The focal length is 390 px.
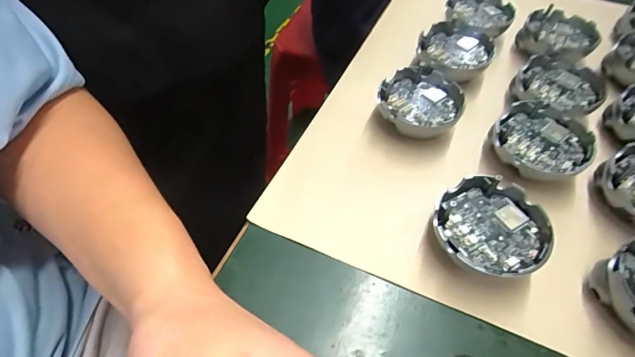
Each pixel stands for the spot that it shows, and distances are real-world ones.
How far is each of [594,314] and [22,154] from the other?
0.382 meters

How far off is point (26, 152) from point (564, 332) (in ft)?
1.178

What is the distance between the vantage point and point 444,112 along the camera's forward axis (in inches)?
12.89

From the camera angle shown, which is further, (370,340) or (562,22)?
(562,22)

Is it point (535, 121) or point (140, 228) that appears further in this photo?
point (535, 121)

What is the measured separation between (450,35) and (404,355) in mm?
314

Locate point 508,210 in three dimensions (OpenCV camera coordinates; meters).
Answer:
(0.129, 0.022, 0.259)

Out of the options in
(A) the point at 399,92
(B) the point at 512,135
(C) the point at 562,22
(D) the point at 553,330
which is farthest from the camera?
(C) the point at 562,22

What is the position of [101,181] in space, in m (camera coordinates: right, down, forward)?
(-0.135, 0.002, 0.242)

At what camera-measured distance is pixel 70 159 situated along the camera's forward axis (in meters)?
0.253

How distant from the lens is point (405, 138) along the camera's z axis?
1.104ft

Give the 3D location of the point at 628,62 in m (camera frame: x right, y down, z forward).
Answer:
(0.294, -0.109, 0.364)

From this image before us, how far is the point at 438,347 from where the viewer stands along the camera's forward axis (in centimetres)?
23.0

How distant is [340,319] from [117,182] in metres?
0.165

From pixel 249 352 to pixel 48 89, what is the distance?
24.7 centimetres

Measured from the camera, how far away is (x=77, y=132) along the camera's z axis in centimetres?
27.0

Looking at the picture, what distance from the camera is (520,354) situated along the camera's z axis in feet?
0.755

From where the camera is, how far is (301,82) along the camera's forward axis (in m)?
0.896

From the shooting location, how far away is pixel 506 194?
0.268 metres

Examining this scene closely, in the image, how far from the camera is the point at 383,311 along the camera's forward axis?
0.244m

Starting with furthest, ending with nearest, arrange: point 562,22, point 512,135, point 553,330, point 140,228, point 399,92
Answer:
point 562,22 → point 399,92 → point 512,135 → point 553,330 → point 140,228

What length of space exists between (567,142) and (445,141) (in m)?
0.091
